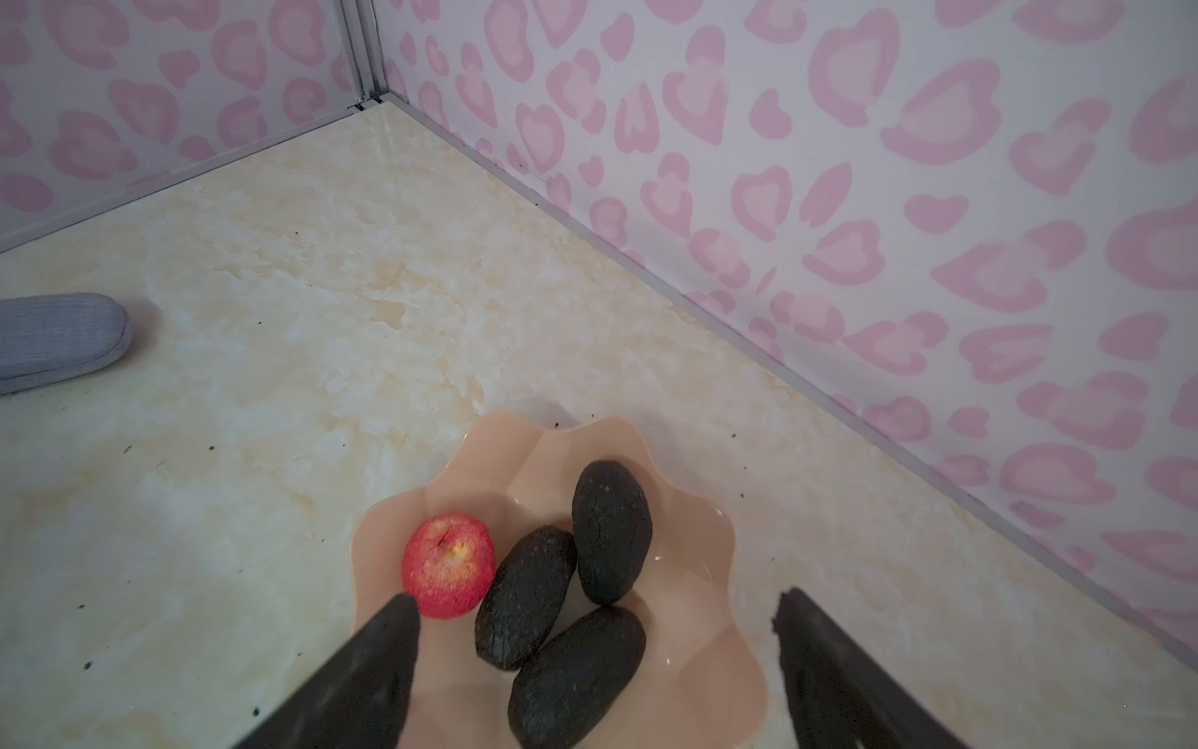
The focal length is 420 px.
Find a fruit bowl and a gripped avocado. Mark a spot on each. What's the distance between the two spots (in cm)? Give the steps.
Fruit bowl: pixel (692, 700), depth ≈ 26.0 cm
Gripped avocado: pixel (521, 604), depth ≈ 25.5 cm
Difference across the image ≈ 12.0 cm
Depth difference = 26.0 − 25.5 = 0.5 cm
Straight-line distance = √(difference across the image² + depth difference²) = √(12.0² + 0.5²) = 12.0 cm
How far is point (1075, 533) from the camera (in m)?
0.402
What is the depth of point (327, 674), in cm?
7.0
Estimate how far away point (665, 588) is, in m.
0.300
